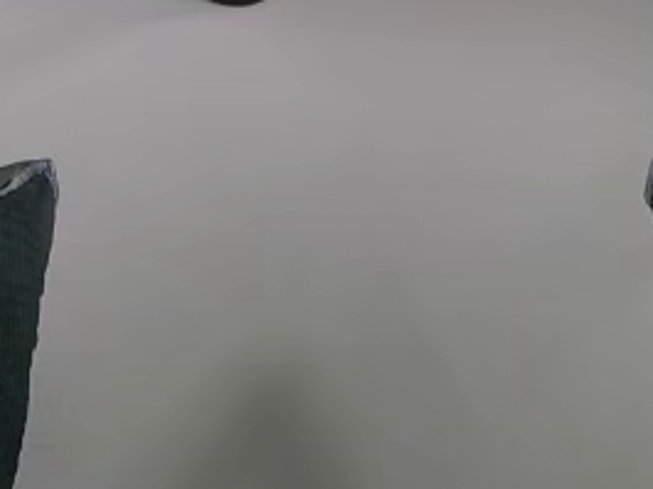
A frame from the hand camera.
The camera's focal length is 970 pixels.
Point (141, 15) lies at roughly 19 centimeters from the camera.
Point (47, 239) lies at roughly 10 centimeters from the camera.
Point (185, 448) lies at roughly 13 centimeters from the camera.
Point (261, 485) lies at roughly 13 centimeters from the camera.
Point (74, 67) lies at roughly 18 centimeters from the camera.
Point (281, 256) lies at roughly 15 centimeters from the camera.
